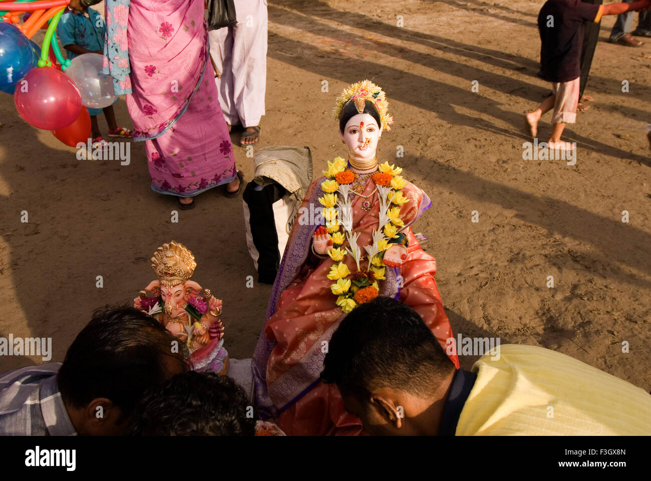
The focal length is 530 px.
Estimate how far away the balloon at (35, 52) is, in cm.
440.2
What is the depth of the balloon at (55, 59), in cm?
477.7
